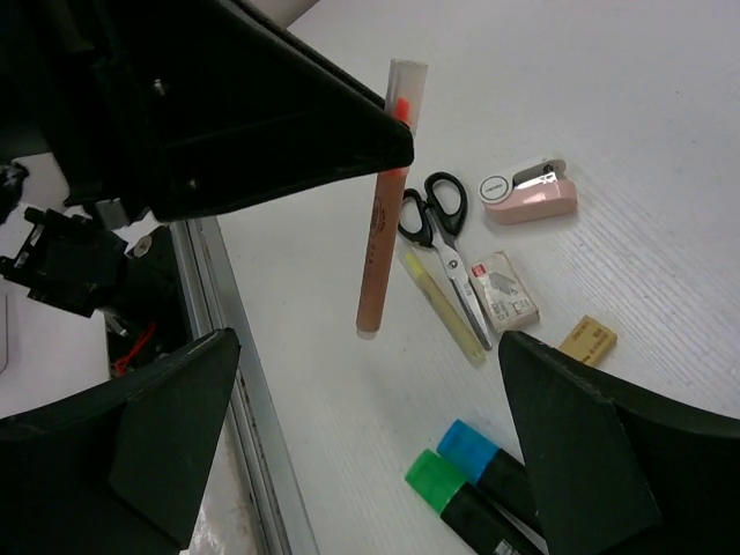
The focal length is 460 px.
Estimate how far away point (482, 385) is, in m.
0.31
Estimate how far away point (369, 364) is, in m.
0.35
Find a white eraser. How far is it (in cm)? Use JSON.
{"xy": [512, 309], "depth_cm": 30.4}
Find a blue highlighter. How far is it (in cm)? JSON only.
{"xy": [487, 465], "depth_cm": 27.1}
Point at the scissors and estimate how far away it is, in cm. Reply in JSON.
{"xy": [441, 226], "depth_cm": 36.9}
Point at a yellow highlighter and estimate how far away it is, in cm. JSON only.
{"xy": [468, 343], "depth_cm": 31.8}
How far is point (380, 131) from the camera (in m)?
0.15
